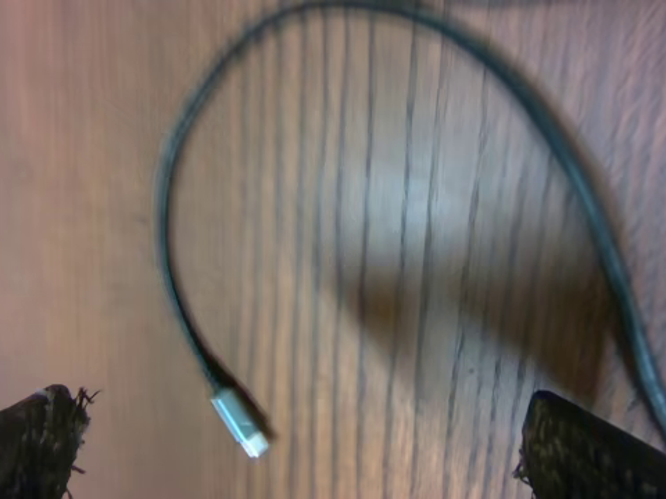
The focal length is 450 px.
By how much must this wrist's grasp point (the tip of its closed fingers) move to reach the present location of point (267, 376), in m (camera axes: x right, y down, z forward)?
(-0.020, 0.015, 0.080)

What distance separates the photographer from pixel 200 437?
202mm

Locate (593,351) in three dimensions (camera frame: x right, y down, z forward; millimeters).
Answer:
(66, 26, 117)

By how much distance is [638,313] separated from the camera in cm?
11.1

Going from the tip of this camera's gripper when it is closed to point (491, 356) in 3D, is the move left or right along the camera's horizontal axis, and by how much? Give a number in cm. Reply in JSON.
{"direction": "right", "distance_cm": 5.0}

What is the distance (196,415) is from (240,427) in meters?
0.032

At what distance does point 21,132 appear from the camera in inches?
9.44

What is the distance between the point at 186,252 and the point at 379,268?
0.088 m

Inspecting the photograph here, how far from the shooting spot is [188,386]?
200mm

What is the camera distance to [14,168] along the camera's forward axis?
0.249 m

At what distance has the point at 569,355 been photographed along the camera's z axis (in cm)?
12.0

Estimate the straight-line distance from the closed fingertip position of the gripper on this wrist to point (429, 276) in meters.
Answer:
0.059

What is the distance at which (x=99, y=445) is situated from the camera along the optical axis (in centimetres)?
24.9

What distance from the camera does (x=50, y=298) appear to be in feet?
0.824

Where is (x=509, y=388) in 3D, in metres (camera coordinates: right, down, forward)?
(0.050, 0.039, 0.129)

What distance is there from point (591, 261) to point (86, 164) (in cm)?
21.5

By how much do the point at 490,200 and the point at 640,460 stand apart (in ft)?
0.234

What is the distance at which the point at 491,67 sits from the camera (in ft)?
0.389

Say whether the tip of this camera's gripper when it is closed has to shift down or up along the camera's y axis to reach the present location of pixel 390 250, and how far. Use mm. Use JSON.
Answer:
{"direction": "up", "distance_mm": 34}

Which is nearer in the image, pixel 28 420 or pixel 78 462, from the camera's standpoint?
pixel 28 420

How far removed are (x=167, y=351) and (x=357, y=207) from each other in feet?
0.393

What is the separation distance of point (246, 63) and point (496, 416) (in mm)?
140

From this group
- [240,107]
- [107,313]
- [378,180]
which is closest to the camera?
[378,180]

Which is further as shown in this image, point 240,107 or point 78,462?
point 78,462

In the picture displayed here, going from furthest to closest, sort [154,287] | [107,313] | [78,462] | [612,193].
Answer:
[78,462], [107,313], [154,287], [612,193]

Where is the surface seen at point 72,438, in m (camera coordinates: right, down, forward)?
(-0.053, 0.039, 0.089)

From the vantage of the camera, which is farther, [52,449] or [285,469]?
[285,469]
